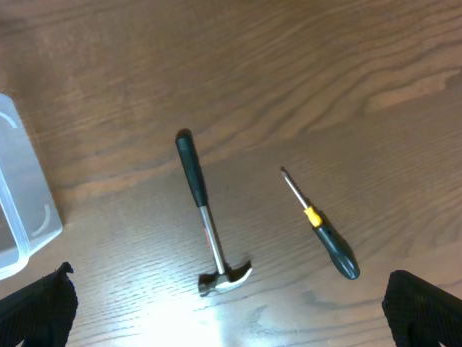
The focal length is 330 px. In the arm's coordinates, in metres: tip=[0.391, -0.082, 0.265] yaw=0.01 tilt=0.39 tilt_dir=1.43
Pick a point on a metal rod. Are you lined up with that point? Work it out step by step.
Metal rod: at (206, 216)
Where the gripper would land: (213, 199)
Error right in the image ≈ -0.008 m
Error up in the image ≈ -0.019 m
Image right, in the arm's axes = (cos(yaw), sin(yaw)) = (cos(0.01), sin(0.01)) = (1.000, 0.010)
Image up, in the arm's axes = (-sin(yaw), cos(yaw)) = (-0.010, 1.000)
Move = error right × image right + error up × image up = -0.008 × (1.000, 0.010) + (-0.019) × (-0.010, 1.000) = (-0.008, -0.019) m
Goal = tip + move = (0.391, -0.082) + (-0.008, -0.019) = (0.383, -0.101) m
Length of the move = √((-0.008)² + (-0.019)²) = 0.021 m
Lined up (within 0.02 m)? 0.021 ≥ 0.02, so no
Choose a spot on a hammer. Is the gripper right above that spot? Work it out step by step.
Hammer: at (220, 281)
Where the gripper would land: (213, 199)
Error right in the image ≈ 0.008 m
Error up in the image ≈ -0.094 m
Image right, in the arm's axes = (cos(yaw), sin(yaw)) = (cos(0.01), sin(0.01)) = (1.000, 0.010)
Image up, in the arm's axes = (-sin(yaw), cos(yaw)) = (-0.010, 1.000)
Move = error right × image right + error up × image up = 0.008 × (1.000, 0.010) + (-0.094) × (-0.010, 1.000) = (0.009, -0.094) m
Goal = tip + move = (0.391, -0.082) + (0.009, -0.094) = (0.400, -0.176) m
Length of the move = √(0.009² + (-0.094)²) = 0.094 m
Lined up (within 0.02 m)? 0.094 ≥ 0.02, so no
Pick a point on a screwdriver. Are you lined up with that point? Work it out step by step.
Screwdriver: at (337, 248)
Where the gripper would land: (213, 199)
Error right in the image ≈ 0.141 m
Error up in the image ≈ -0.054 m
Image right, in the arm's axes = (cos(yaw), sin(yaw)) = (cos(0.01), sin(0.01)) = (1.000, 0.010)
Image up, in the arm's axes = (-sin(yaw), cos(yaw)) = (-0.010, 1.000)
Move = error right × image right + error up × image up = 0.141 × (1.000, 0.010) + (-0.054) × (-0.010, 1.000) = (0.142, -0.053) m
Goal = tip + move = (0.391, -0.082) + (0.142, -0.053) = (0.533, -0.135) m
Length of the move = √(0.142² + (-0.053)²) = 0.152 m
Lined up (within 0.02 m)? 0.152 ≥ 0.02, so no
